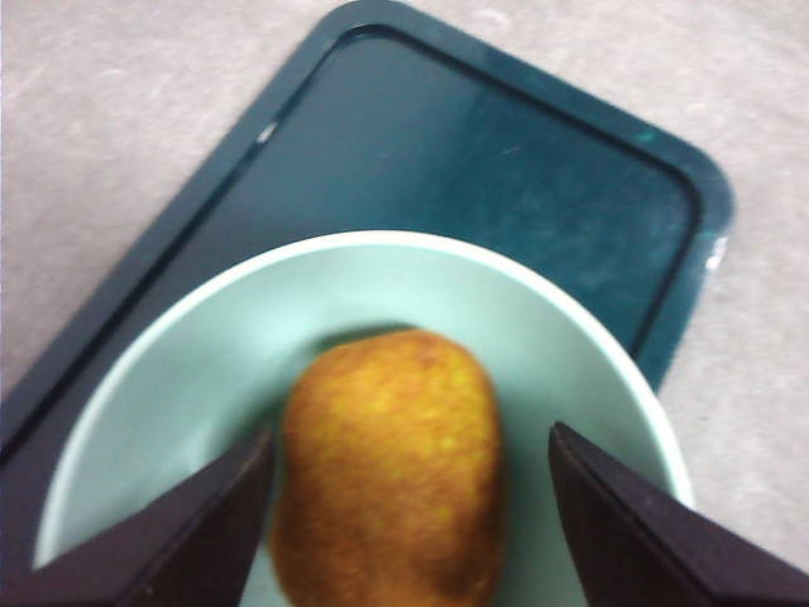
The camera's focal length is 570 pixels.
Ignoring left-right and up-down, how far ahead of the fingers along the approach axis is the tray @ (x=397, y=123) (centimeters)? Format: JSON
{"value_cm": 11}
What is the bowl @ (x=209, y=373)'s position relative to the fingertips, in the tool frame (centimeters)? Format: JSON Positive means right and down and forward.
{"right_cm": -5, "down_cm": -1, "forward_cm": 2}
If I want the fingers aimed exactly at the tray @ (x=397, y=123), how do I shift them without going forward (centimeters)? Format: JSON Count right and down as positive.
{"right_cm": -1, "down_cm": -6}
